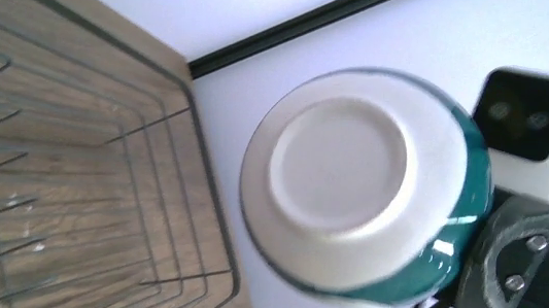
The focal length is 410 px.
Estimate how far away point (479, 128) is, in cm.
22.0
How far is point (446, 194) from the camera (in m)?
0.142
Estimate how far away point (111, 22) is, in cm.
58.1
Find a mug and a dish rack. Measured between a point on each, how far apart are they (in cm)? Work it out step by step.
Mug: at (367, 182), depth ≈ 14.8 cm
Dish rack: at (58, 213), depth ≈ 38.7 cm
Offset across the image ≈ 21.6 cm
Depth offset = 38.7 - 14.8 = 23.9 cm
Distance = √(offset across the image² + depth offset²) = √(21.6² + 23.9²) = 32.2 cm
